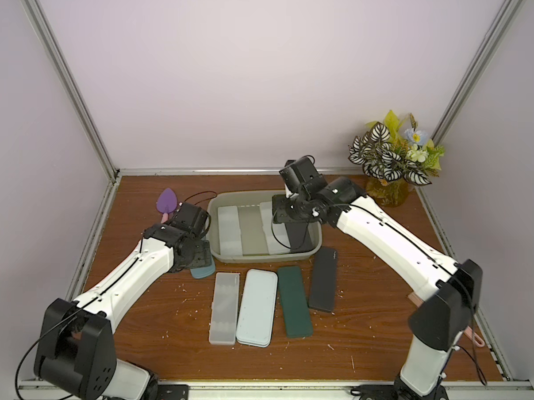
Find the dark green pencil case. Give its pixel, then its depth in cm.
(293, 291), 90.2 cm
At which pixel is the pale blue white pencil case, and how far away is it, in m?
(259, 297), 0.888 m
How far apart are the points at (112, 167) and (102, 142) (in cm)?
12.3
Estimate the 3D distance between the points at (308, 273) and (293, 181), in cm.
42.9
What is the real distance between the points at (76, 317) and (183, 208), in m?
0.30
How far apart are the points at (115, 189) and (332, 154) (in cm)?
84.4
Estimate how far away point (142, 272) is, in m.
0.53
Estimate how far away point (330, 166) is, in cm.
127.4
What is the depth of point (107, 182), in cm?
127.2
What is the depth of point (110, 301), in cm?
46.6
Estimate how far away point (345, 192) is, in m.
0.56
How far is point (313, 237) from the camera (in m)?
1.03
